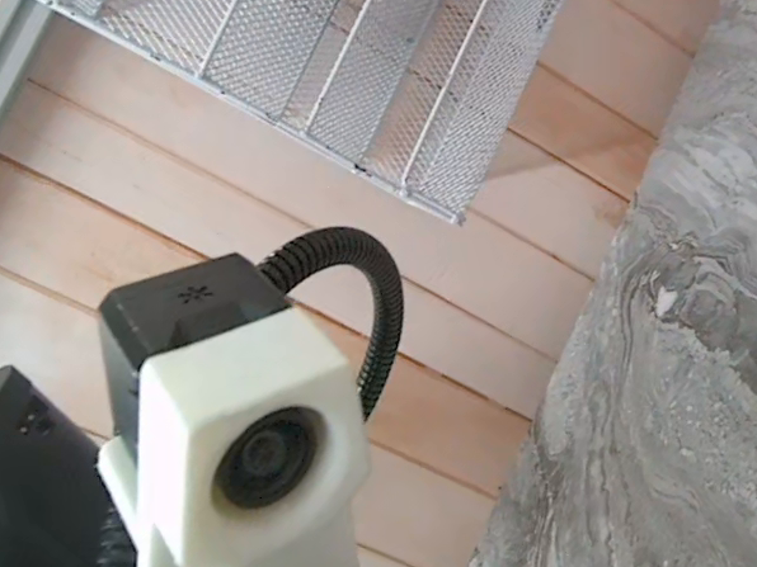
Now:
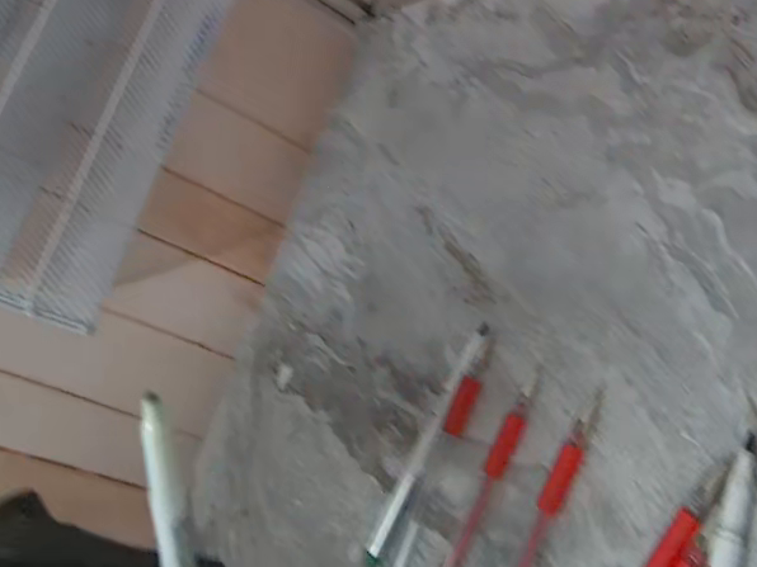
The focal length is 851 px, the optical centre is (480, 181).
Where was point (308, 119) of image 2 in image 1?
[694, 12]
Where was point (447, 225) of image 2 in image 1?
out of view
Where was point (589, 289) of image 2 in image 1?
out of view
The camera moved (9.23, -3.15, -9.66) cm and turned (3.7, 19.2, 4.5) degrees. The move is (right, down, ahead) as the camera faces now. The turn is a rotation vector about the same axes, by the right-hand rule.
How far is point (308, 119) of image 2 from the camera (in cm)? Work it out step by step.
Match in image 1: (694, 12)
Lens distortion: small, but non-square pixels can throw off triangulation
Depth ≈ 80.9 cm
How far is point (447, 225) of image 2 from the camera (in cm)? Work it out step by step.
Match in image 1: out of view, so can't triangulate
Depth ≈ 58.0 cm
